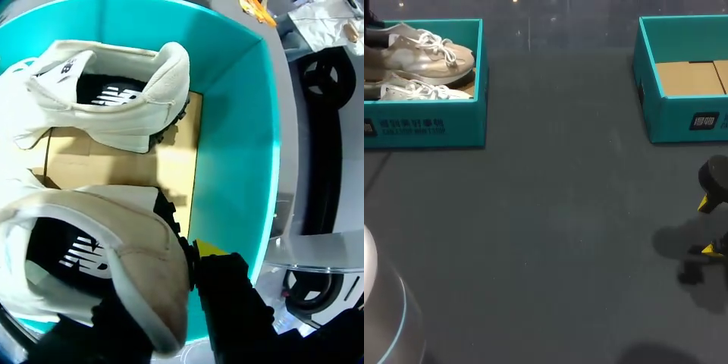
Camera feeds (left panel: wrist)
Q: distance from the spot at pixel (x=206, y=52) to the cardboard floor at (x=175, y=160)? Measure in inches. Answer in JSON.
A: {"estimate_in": 5.7}
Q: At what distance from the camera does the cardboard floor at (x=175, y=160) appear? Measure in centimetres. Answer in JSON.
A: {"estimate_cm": 21.6}
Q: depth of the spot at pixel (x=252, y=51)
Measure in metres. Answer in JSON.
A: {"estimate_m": 0.111}
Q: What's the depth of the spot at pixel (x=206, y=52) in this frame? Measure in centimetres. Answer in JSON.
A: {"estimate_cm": 13.2}
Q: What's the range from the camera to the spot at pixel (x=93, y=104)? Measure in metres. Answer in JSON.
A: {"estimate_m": 0.133}
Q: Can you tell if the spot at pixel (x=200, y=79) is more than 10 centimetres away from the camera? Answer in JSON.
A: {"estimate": true}
